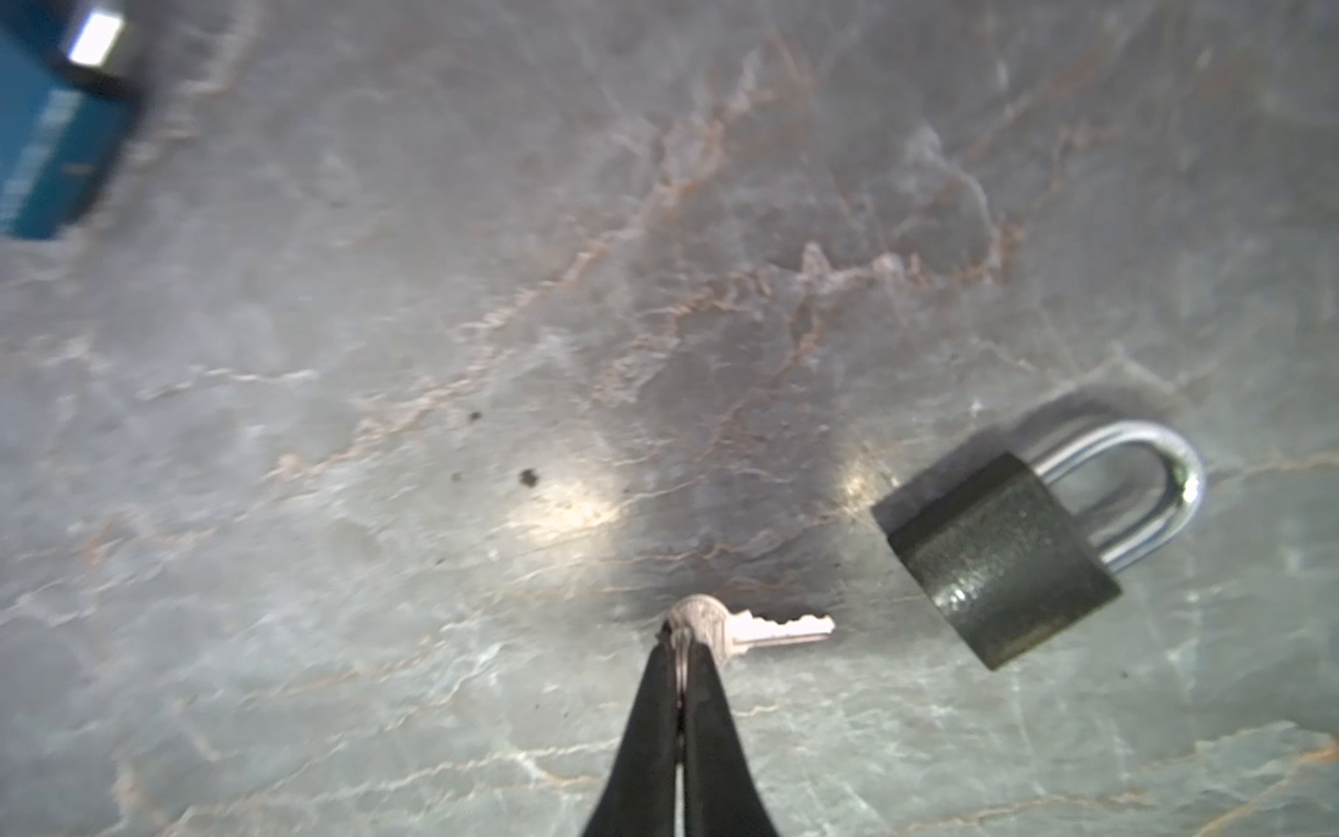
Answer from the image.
Taking the small key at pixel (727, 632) as the fixed target, in which direction, right or left, must the dark padlock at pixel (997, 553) travel within the frame? Answer in JSON. Answer: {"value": "left"}
If the gripper fingers can only open to 0.08 m, is the dark padlock too wide to fit between them? Answer in JSON. Answer: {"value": false}
